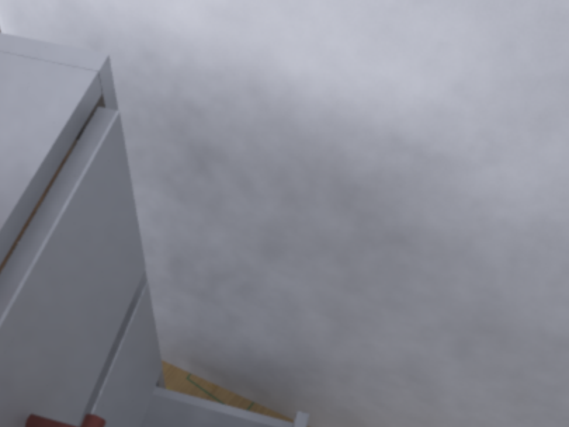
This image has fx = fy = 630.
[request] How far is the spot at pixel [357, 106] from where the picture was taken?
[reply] The distance from the camera to the spot at pixel [357, 106] is 36.2 cm.
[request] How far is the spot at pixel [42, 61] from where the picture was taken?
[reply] The distance from the camera to the spot at pixel [42, 61] is 32.0 cm.
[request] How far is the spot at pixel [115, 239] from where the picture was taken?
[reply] The distance from the camera to the spot at pixel [115, 239] is 36.1 cm.
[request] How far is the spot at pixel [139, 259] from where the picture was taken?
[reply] The distance from the camera to the spot at pixel [139, 259] is 41.7 cm.
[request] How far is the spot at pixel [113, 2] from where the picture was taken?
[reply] The distance from the camera to the spot at pixel [113, 2] is 37.8 cm.
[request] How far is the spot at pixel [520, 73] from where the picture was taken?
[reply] The distance from the camera to the spot at pixel [520, 73] is 31.1 cm.
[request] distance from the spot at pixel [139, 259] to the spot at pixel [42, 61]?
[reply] The Euclidean distance from the spot at pixel [139, 259] to the spot at pixel [42, 61] measures 14.8 cm.
